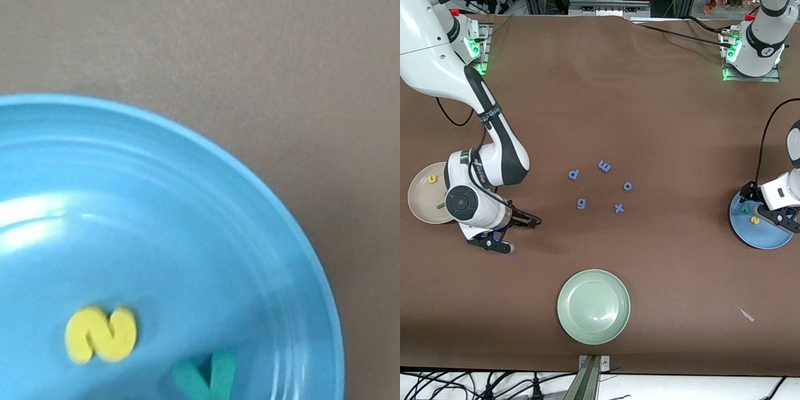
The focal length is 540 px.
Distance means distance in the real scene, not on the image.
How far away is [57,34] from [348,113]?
0.113 meters

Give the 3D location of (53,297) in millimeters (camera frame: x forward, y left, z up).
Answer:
(200, 52, -35)

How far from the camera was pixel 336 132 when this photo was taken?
214mm

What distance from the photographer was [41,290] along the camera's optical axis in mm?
199

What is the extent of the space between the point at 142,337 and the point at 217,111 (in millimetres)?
90

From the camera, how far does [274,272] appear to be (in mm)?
197

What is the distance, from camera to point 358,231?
0.710 feet

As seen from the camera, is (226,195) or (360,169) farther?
(360,169)

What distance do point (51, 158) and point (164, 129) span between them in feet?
0.134

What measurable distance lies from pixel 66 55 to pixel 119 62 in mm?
19

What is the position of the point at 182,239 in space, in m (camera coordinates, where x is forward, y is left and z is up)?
(0.200, 0.006, -0.015)

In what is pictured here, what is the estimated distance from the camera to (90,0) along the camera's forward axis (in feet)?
0.670

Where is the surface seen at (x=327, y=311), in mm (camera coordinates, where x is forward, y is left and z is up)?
(190, -46, -40)

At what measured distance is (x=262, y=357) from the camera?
0.204 metres

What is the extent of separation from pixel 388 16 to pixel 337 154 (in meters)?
0.059

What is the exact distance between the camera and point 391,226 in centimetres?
21.8

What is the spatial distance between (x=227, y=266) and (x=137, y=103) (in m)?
0.069

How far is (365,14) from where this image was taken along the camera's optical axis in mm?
213

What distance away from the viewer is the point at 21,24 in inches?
7.98

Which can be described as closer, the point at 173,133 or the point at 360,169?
the point at 173,133

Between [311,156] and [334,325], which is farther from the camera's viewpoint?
[311,156]
